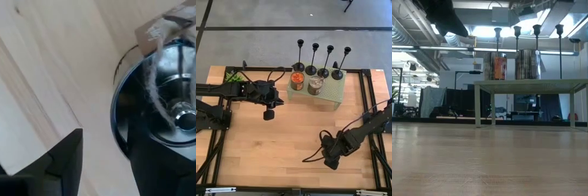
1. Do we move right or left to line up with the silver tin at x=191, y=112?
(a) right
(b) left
a
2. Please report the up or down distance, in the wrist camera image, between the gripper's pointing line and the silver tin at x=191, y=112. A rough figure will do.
Up 2 centimeters.
